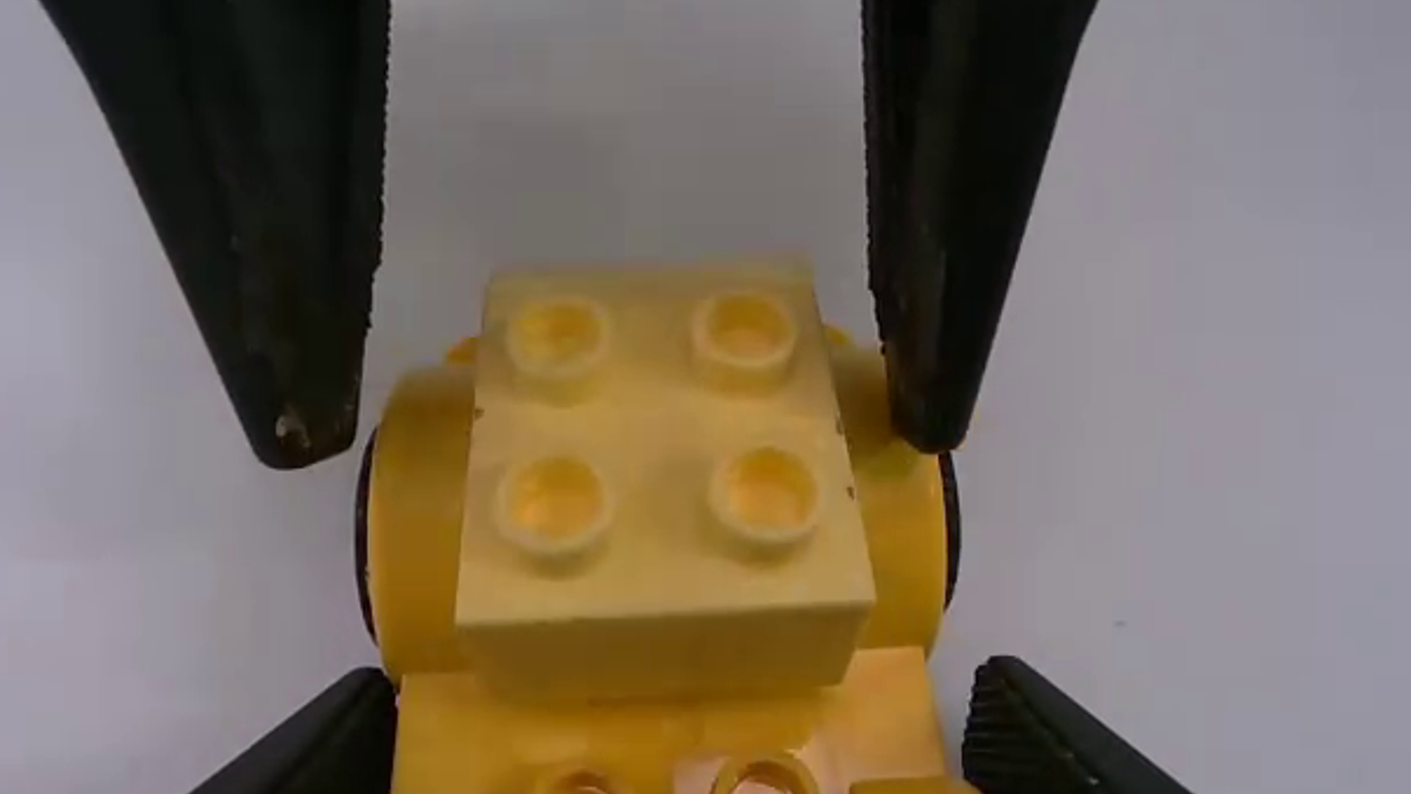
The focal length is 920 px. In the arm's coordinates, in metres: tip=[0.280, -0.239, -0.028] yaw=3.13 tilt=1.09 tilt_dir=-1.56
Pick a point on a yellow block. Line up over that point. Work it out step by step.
Yellow block: at (665, 537)
Where the gripper would land: (686, 715)
Offset right in the image ≈ 0.000 m
Offset up in the image ≈ 0.004 m
Image right, in the arm's axes = (cos(yaw), sin(yaw)) = (cos(3.13), sin(3.13)) = (-1.000, 0.012)
Image up, in the arm's axes = (-sin(yaw), cos(yaw)) = (-0.012, -1.000)
Move = offset right × image right + offset up × image up = 0.000 × (-1.000, 0.012) + 0.004 × (-0.012, -1.000) = (0.000, -0.004) m
New position = tip + move = (0.280, -0.239) + (0.000, -0.004) = (0.280, -0.243) m
Distance to move = √(0.000² + (-0.004)²) = 0.004 m
Lined up before the move (within 0.02 m)? 0.004 < 0.02, so yes
